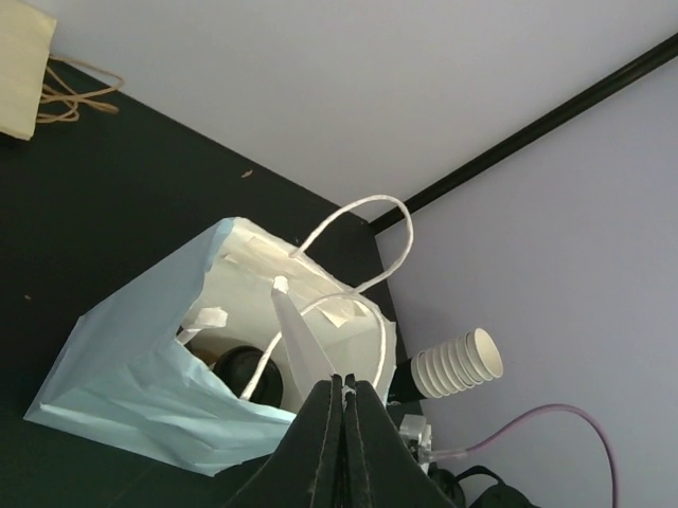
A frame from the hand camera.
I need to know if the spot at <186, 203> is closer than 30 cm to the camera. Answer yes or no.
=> No.
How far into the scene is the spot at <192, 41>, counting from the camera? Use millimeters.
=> 624 mm.
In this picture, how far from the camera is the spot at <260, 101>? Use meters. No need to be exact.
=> 0.74 m.
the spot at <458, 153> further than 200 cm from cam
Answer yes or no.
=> No.
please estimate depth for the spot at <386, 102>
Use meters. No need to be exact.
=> 0.79 m.
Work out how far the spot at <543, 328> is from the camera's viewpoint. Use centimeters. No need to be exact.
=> 83 cm.
